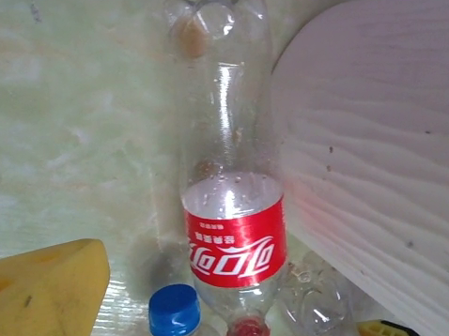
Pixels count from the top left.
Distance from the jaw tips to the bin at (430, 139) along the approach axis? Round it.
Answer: 6 cm
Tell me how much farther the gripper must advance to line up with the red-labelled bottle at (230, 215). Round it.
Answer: 8 cm
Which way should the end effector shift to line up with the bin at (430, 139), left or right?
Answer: Right
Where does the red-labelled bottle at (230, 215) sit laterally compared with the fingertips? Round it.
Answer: 3 cm left
